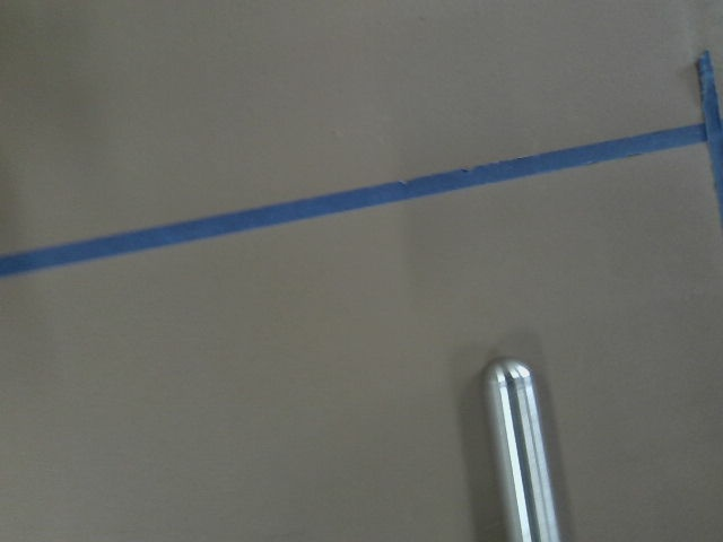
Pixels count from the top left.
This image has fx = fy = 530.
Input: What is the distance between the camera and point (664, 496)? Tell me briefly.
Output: 28.0 cm.
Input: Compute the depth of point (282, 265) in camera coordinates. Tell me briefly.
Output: Roughly 26.2 cm from the viewpoint.
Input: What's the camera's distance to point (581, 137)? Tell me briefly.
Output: 27.5 cm, roughly.
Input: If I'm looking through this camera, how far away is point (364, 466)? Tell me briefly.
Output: Around 26.6 cm.
